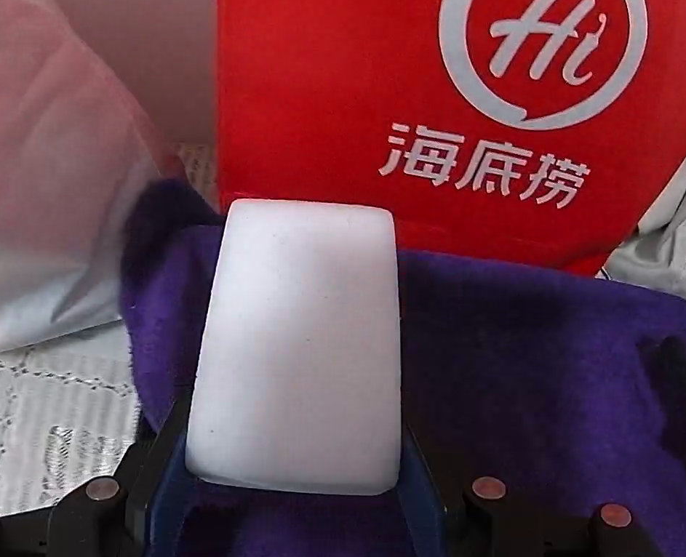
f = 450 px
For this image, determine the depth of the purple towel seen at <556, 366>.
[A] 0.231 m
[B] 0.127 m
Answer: A
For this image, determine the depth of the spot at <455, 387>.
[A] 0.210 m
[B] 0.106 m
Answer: A
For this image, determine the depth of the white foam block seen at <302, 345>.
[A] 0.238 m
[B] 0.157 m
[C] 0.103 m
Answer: C
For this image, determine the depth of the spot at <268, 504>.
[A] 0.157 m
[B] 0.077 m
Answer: A
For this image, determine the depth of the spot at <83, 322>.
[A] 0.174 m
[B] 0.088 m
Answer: A
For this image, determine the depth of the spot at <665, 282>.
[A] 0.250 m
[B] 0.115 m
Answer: A
